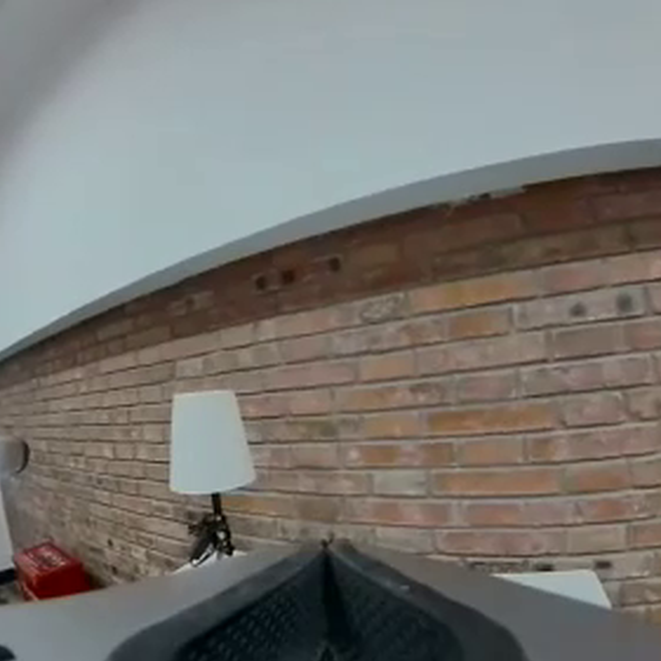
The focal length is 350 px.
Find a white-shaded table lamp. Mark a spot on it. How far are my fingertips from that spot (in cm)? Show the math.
Where the fingertips would meet: at (311, 533), depth: about 10.7 cm
White-shaded table lamp: at (210, 455), depth: about 56.9 cm
Forward = object depth - fingertip depth = 56.9 - 10.7 = 46.2 cm
Right of the fingertips: about -19.8 cm
Down from the fingertips: about 9.6 cm
Straight-line distance = sqrt(forward^2 + right^2 + down^2) = sqrt(46.2^2 + (-19.8)^2 + 9.6^2) = 51.2 cm
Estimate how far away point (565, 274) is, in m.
0.544
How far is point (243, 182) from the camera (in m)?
0.656
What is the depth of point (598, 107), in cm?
38.8
